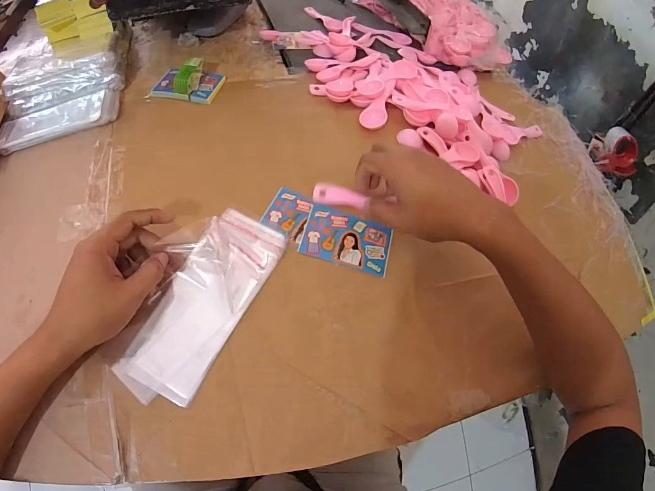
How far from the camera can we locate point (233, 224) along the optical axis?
1.227 feet

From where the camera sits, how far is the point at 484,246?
311 mm

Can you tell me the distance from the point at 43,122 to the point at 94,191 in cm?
19.7

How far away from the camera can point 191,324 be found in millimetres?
324

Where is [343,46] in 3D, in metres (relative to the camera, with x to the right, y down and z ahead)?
(0.037, -0.302, 0.533)

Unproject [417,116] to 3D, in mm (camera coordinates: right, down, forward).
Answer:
(125, -169, 481)

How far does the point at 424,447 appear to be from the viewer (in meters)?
1.13

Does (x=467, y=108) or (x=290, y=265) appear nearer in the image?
(x=290, y=265)

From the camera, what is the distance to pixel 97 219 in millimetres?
359

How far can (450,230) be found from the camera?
0.31 m

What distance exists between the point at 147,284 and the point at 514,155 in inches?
19.84

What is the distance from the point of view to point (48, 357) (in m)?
0.24

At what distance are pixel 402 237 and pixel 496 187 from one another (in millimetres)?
146

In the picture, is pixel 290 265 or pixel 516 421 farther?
pixel 516 421

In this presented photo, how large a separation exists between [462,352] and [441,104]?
0.32 m

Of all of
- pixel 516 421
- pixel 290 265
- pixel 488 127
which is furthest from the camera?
pixel 516 421

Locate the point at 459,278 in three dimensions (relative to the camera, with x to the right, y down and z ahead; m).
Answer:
(0.142, 0.033, 0.391)

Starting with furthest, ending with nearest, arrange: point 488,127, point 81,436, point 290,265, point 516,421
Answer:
1. point 516,421
2. point 488,127
3. point 290,265
4. point 81,436

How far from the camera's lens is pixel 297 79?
1.711 ft

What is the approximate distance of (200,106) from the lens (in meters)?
0.47

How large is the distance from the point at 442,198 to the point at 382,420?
0.655 ft

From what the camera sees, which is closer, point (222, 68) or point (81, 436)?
point (81, 436)

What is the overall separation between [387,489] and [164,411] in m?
0.40
